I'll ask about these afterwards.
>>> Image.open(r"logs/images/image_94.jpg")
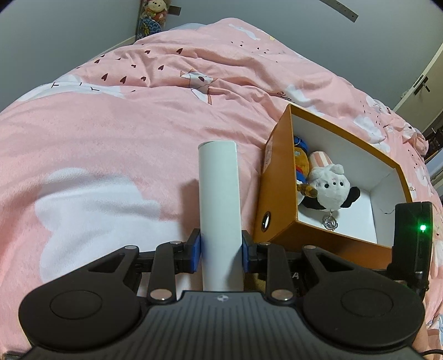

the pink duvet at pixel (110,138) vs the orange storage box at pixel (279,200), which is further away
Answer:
The orange storage box
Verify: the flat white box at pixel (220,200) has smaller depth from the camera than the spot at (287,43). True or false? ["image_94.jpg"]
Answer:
True
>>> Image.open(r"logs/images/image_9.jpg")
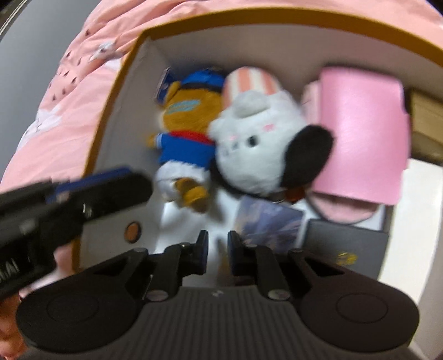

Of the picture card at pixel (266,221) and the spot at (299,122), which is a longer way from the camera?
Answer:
The picture card at pixel (266,221)
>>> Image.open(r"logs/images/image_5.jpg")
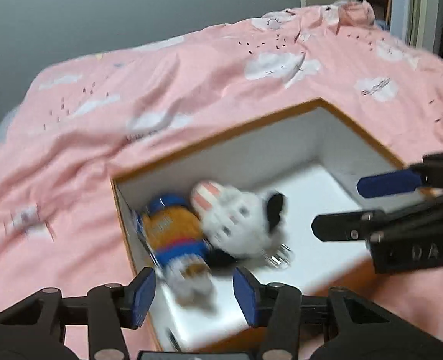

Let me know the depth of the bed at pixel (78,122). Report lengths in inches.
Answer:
18.2 in
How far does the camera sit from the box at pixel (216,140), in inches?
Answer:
13.8 in
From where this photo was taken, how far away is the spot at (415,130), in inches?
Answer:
18.0 in
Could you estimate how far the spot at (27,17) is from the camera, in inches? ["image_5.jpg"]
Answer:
50.2 in
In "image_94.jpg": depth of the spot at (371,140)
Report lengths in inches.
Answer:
22.7 in
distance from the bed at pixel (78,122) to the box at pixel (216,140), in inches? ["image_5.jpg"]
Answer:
11.0 in
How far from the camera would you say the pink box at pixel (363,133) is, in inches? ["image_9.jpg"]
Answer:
4.7 in
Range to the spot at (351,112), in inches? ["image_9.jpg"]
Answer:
4.9 in
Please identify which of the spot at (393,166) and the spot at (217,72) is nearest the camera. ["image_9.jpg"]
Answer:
The spot at (393,166)
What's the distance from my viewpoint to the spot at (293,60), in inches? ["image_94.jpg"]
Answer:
23.9 in
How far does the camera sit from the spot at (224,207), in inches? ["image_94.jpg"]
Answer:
5.0 in
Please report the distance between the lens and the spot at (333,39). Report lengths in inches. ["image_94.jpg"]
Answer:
51.1 in
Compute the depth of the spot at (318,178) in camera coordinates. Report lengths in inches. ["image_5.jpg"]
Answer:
16.4 in
